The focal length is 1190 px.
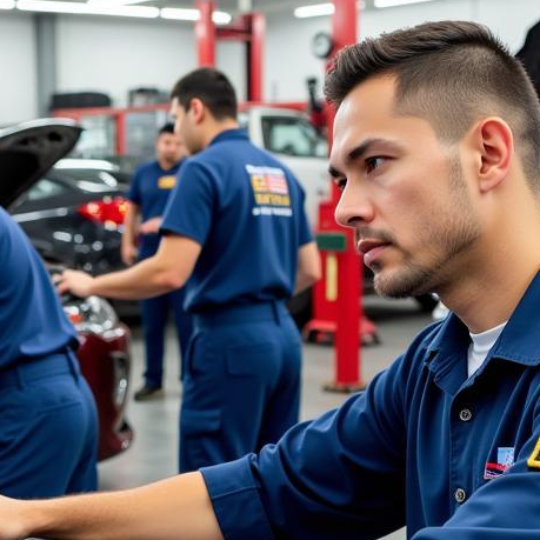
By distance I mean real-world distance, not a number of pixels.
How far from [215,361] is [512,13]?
1403 cm

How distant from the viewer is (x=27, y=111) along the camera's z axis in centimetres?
1955

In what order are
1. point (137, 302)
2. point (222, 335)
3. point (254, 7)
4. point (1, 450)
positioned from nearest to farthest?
point (1, 450)
point (222, 335)
point (137, 302)
point (254, 7)

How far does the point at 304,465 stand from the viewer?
1.55m

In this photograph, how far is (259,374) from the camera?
356 centimetres

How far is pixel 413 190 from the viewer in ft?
4.45

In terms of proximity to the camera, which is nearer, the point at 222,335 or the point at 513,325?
the point at 513,325

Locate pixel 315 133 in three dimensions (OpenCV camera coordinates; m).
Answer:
(0.38, -1.14, 10.28)

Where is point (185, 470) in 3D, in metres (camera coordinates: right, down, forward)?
(-0.26, 0.62, 3.69)

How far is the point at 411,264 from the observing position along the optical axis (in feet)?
4.46

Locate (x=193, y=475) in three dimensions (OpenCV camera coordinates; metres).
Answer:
(-0.10, 0.28, 1.59)

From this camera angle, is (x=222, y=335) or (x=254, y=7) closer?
(x=222, y=335)

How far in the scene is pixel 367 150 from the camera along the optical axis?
4.56 feet

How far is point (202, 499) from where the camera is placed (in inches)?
61.4

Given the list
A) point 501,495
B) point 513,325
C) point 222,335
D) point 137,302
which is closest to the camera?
point 501,495

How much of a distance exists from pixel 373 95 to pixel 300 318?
8.09 m

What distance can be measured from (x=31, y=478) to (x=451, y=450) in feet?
5.60

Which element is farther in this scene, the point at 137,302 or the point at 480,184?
the point at 137,302

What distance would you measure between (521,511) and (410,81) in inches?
21.0

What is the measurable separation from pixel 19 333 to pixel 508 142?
1749mm

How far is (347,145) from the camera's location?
1410mm

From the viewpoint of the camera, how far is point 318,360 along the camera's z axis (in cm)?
808

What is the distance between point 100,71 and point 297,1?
12.0ft
